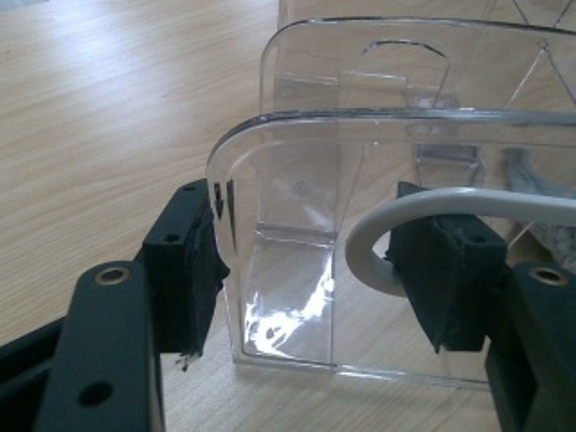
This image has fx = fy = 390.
Query: Please compute the straight-line distance between pixel column 40, row 150 and pixel column 47, row 137. I need it in cm.
Result: 1.3 cm
Query: How far back from the lens is pixel column 132, row 135, in cm?
Result: 27.3 cm
Query: From where this photo was taken, how far away is pixel column 321, row 333, in cm?
Result: 19.4 cm
Query: Is pixel column 40, row 150 nearer than 50 cm to the camera or not? Reply YES or NO.
Result: YES
Query: i need the depth for pixel column 4, row 35
I need it in cm.
Result: 34.4 cm
Query: whats closer to the camera pixel column 278, row 339 or pixel column 76, row 29
Result: Pixel column 278, row 339
